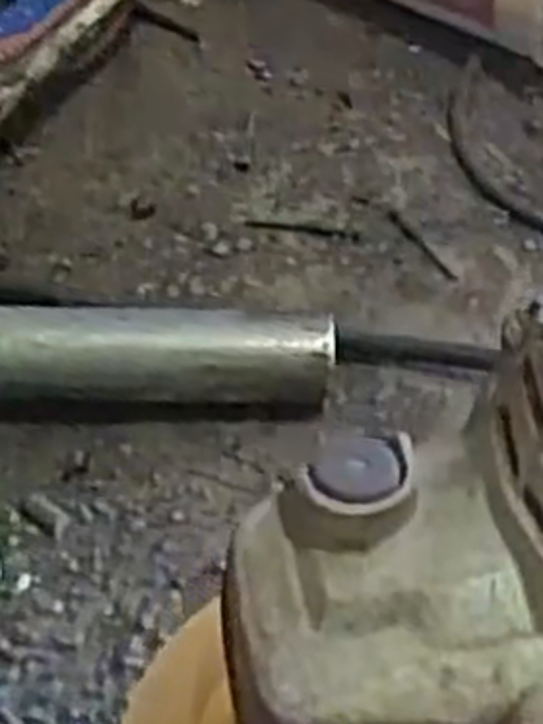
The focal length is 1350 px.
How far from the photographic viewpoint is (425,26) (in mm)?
431

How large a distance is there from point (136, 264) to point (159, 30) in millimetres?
99

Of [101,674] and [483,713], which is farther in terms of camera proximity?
[101,674]

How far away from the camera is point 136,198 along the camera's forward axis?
391 mm

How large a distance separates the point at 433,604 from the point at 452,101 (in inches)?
9.35

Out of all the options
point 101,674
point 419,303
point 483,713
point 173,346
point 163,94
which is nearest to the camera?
point 483,713

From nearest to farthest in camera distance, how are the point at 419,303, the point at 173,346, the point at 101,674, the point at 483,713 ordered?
1. the point at 483,713
2. the point at 101,674
3. the point at 173,346
4. the point at 419,303

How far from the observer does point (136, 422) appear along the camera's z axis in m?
0.343

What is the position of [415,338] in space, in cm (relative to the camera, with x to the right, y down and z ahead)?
(3.8, -0.6, 35.5)

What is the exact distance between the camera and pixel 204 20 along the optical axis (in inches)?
17.38

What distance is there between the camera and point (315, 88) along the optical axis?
16.65 inches

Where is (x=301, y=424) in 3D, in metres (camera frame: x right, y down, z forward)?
(0.008, 0.016, 0.341)

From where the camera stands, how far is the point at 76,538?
12.71 inches

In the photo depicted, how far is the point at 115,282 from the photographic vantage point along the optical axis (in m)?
0.373

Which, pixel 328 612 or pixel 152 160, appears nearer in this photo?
pixel 328 612

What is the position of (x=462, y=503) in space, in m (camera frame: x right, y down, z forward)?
(0.032, 0.023, 0.222)

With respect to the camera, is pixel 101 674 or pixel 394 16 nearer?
pixel 101 674

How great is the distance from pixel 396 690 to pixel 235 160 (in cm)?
22.7

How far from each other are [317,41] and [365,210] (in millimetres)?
78

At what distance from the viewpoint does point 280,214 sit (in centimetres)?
38.8

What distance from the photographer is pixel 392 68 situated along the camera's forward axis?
0.426 metres

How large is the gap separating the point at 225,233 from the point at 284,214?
18mm

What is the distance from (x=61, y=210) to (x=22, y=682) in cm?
14.4
